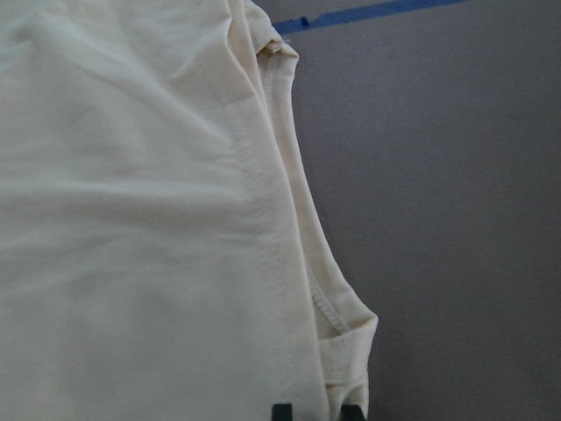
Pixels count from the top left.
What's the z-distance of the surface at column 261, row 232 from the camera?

It's 18.5 cm away.

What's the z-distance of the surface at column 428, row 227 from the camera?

It's 18.7 cm away.

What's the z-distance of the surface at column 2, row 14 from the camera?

It's 24.7 cm away.

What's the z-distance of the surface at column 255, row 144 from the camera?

It's 20.2 cm away.

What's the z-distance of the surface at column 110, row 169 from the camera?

It's 20.1 cm away.

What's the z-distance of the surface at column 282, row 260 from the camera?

It's 17.9 cm away.

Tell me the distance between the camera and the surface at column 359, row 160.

The camera is 20.4 cm from the surface at column 359, row 160.

